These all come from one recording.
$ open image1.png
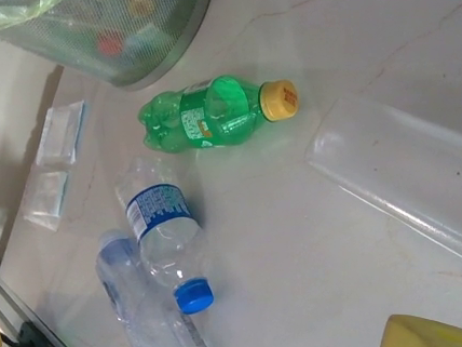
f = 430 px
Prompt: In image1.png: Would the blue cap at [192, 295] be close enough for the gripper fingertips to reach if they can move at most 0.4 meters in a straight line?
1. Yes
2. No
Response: 1.

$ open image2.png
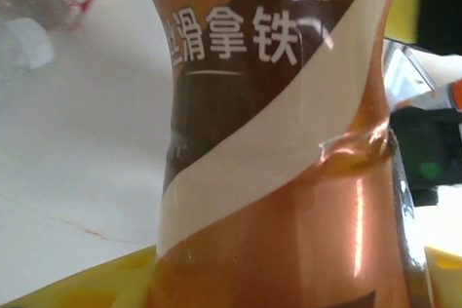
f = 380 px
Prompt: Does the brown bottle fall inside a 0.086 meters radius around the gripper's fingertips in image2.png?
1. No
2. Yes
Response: 2.

